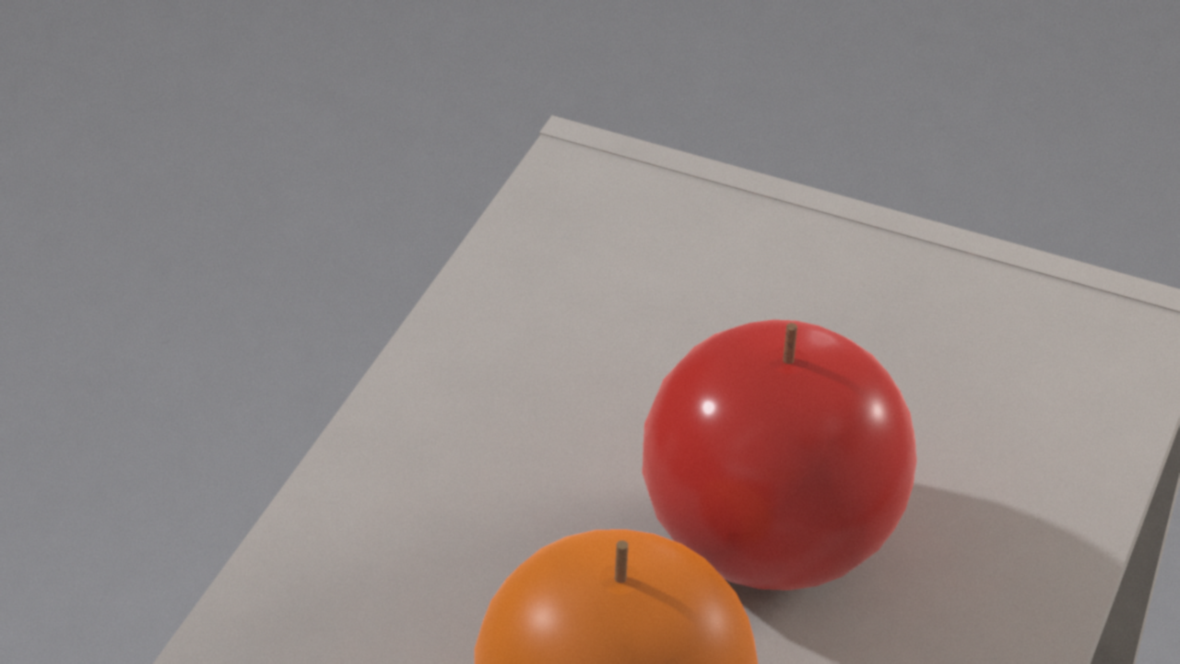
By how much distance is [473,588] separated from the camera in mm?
624

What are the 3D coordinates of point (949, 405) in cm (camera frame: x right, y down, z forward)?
(9.2, 1.9, 67.7)

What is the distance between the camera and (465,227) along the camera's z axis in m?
2.59

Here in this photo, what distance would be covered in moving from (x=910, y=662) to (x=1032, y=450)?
80 mm

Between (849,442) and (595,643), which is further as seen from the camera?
(849,442)

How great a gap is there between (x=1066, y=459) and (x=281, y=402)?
1779 millimetres

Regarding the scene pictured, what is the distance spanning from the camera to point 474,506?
645 millimetres

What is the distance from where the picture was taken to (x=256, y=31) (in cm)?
283.0

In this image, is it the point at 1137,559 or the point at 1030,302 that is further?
the point at 1137,559

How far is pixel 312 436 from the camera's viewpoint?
2.37 meters

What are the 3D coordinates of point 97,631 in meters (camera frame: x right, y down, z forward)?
(-0.405, 0.246, 2.184)

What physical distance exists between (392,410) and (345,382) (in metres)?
1.76

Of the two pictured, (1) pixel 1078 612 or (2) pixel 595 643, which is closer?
(2) pixel 595 643

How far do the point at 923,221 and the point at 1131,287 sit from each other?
2.35 inches

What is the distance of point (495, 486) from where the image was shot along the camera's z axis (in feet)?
2.13

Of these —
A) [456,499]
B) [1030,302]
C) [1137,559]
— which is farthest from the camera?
[1137,559]

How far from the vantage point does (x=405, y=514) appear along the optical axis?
2.107ft

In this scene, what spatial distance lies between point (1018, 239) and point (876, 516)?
204.0 centimetres

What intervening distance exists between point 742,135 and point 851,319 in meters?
2.03

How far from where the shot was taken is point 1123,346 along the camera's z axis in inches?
27.41

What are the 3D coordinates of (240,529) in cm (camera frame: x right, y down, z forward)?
(-29.9, 16.9, 227.5)

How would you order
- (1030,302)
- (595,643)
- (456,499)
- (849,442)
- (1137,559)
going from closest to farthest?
(595,643) < (849,442) < (456,499) < (1030,302) < (1137,559)

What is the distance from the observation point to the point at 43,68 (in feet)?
9.09
